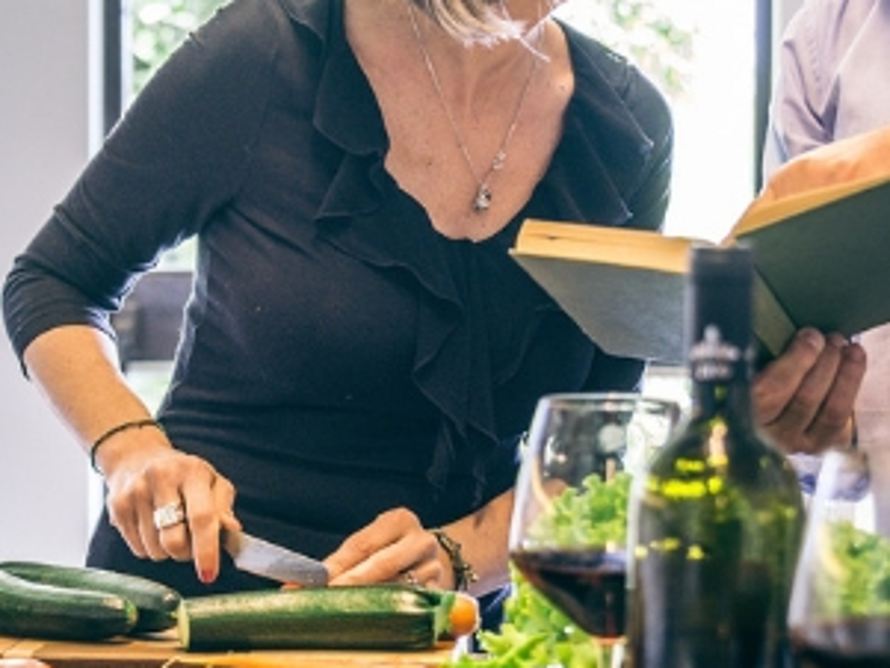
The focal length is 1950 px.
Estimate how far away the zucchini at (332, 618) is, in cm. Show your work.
Edges: (177, 618), (448, 618)
Physical size ≈ 25.5 cm
Size in pixels = 448 - 177 = 271 px
Depth = focal length * physical size / size in pixels = 1950 * 25.5 / 271 = 183.5 cm
